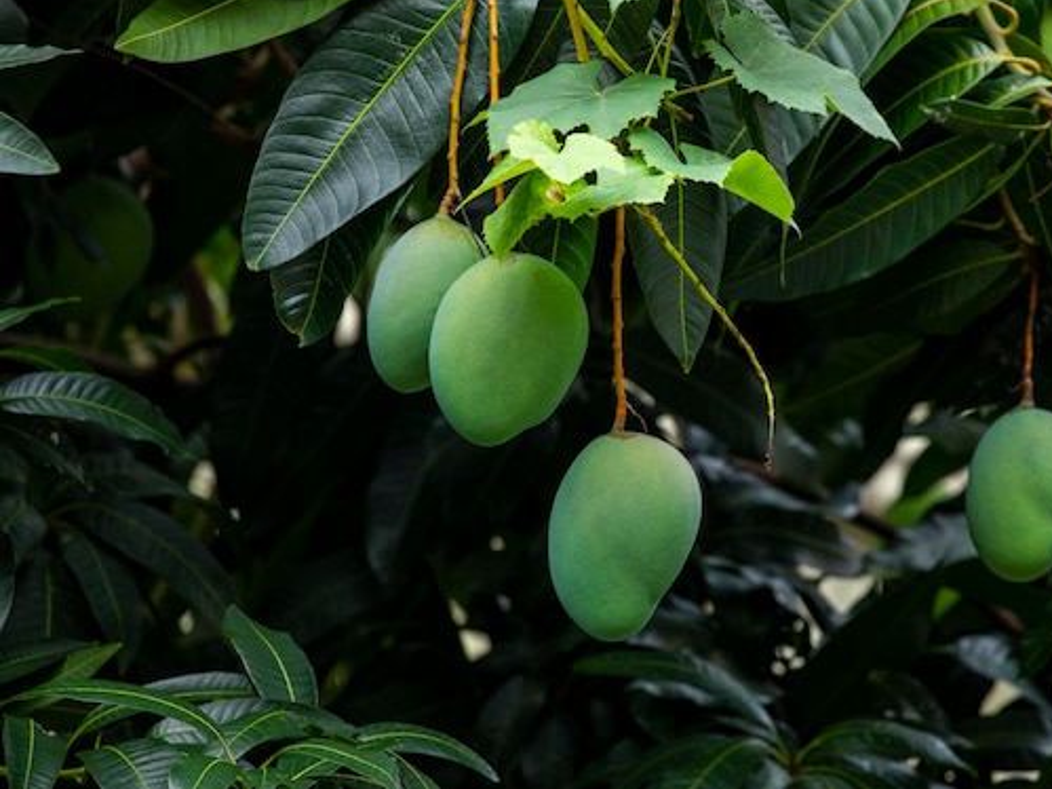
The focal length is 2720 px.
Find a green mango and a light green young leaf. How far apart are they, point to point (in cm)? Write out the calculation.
Green mango: pixel (622, 532), depth: about 141.9 cm
Light green young leaf: pixel (230, 15), depth: about 158.0 cm
Difference in the image plane: about 37.0 cm
Depth difference = 158.0 - 141.9 = 16.1 cm
Distance = sqrt(difference in the image plane^2 + depth difference^2) = sqrt(37.0^2 + 16.1^2) = 40.4 cm
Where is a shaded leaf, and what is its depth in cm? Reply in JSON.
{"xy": [270, 659], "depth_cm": 170.9}
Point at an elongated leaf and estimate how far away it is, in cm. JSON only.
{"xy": [374, 106], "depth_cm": 154.5}
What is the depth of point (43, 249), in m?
2.258
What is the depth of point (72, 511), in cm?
201.5
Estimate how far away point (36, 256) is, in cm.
227.7
